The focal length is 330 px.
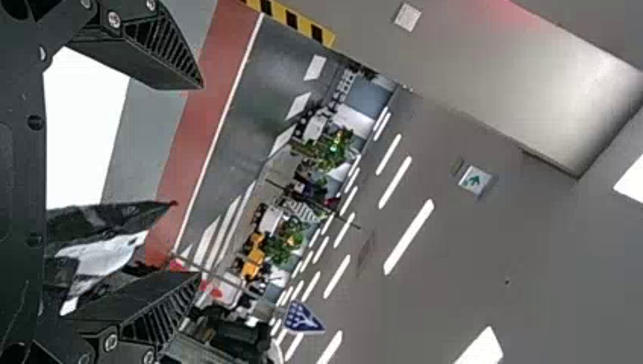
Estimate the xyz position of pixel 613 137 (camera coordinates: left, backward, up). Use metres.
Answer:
(-1.866, -2.080, 0.279)

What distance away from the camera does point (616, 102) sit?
79.59 inches

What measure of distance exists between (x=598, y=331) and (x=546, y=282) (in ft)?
1.46

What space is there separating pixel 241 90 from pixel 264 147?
2.74m

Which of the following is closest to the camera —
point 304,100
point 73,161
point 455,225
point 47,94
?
point 47,94

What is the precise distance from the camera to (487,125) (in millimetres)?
2166

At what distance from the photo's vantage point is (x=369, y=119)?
45.423 feet

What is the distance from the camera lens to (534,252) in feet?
7.40

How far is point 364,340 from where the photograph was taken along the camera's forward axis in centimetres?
439.8

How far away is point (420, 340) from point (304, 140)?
7093 mm

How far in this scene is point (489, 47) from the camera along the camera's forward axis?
6.655ft

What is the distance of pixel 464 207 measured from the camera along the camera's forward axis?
11.704 feet

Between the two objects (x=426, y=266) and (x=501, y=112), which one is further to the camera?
(x=426, y=266)

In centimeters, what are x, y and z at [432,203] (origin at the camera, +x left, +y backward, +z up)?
(-150.3, -444.2, -31.5)

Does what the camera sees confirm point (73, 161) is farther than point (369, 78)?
No

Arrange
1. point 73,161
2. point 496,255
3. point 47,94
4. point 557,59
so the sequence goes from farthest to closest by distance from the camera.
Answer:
point 496,255, point 557,59, point 73,161, point 47,94

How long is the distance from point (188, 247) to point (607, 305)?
450.9cm

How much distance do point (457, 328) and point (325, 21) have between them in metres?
2.55

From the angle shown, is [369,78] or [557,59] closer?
[557,59]

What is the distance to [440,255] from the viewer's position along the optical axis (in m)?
3.56

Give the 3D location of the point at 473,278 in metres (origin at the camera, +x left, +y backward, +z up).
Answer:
(-1.289, -2.769, -0.829)

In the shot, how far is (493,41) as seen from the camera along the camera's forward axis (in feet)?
6.61

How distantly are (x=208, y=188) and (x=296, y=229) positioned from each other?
768.5 centimetres
